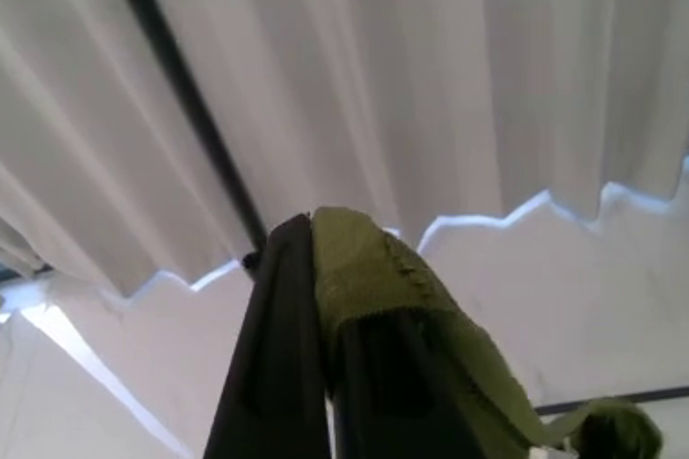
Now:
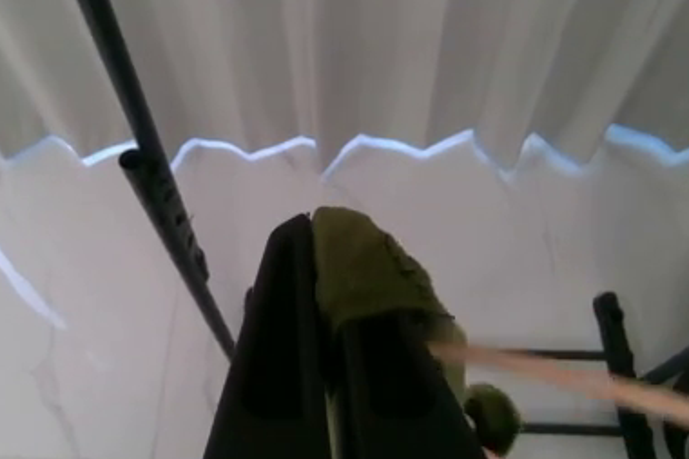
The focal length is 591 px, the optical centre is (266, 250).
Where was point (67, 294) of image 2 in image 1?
[197, 410]
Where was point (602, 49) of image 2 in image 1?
[651, 90]
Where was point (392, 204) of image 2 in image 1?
[485, 273]
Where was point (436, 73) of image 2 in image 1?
[496, 146]
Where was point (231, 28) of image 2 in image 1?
[304, 147]
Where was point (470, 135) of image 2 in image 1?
[546, 195]
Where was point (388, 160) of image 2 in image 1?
[472, 235]
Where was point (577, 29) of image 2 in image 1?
[620, 79]
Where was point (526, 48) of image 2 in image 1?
[576, 105]
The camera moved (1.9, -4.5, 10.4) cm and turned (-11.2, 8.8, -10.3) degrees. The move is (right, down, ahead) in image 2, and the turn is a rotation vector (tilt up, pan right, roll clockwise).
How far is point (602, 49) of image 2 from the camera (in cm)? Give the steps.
In image 1: (651, 90)
Lens distortion: small
Corrected for the turn = (651, 90) rotated by (11.2, -8.8, 10.3) degrees = (582, 43)
Shift in x = 582 - 602 = -20 px
Pixels from centre = 582 - 266 = 316 px
Depth = (focal length * move right - pixels from centre * move ahead) / shift = (591 * 1.9 - 316 * 10.4) / (-20) = (1122.9 - 3286.4) / (-20) = -2163.5 / (-20) = 108.2 cm
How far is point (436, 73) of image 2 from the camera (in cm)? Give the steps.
In image 1: (496, 146)
Lens distortion: small
Corrected for the turn = (496, 146) rotated by (11.2, -8.8, 10.3) degrees = (430, 66)
Shift in y = 66 - 73 = -7 px, too small to triangulate
Estimated depth ≈ 119.3 cm
